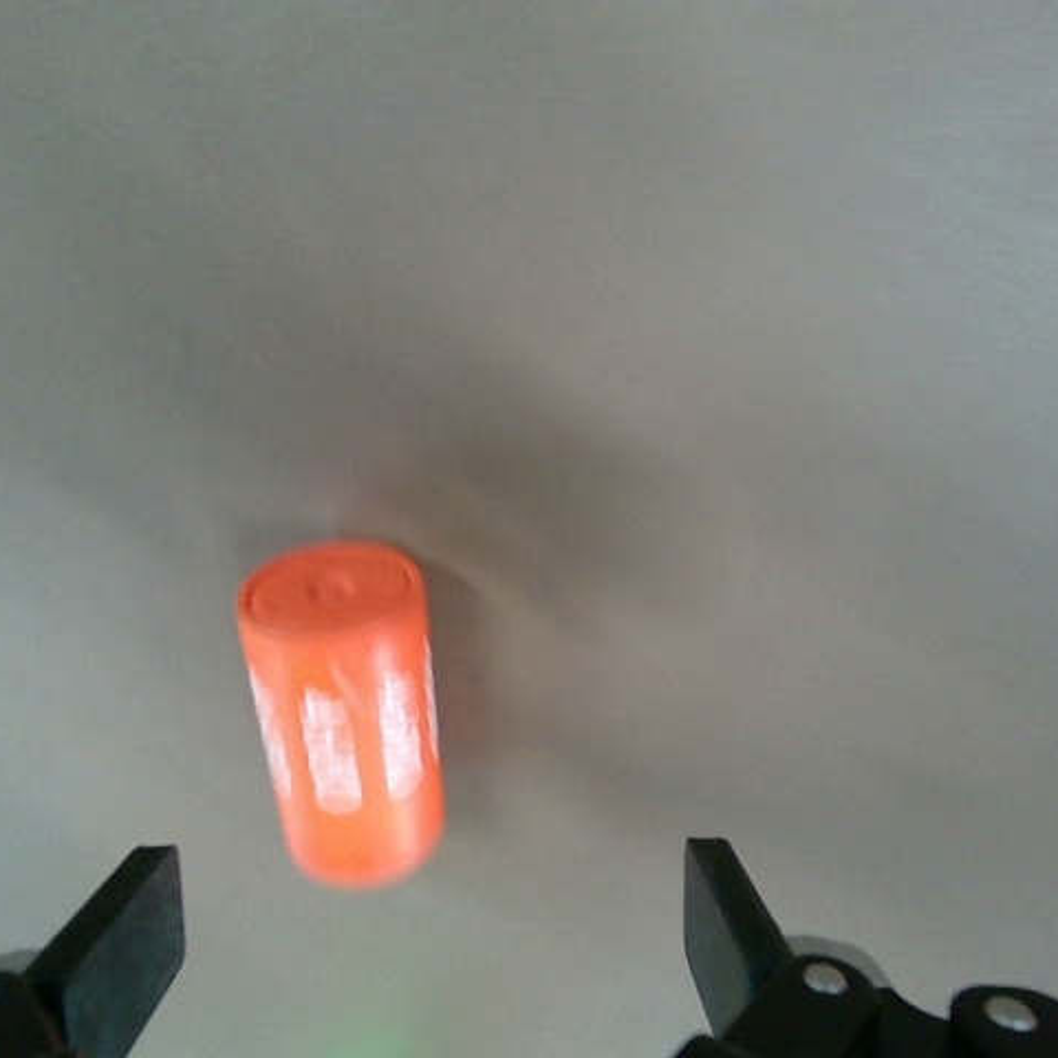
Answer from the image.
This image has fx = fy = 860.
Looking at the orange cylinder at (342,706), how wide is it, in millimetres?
I'd estimate 44 millimetres.
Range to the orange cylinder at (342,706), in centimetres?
That's 20.6 centimetres.
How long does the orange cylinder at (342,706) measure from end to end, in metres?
Approximately 0.093 metres.
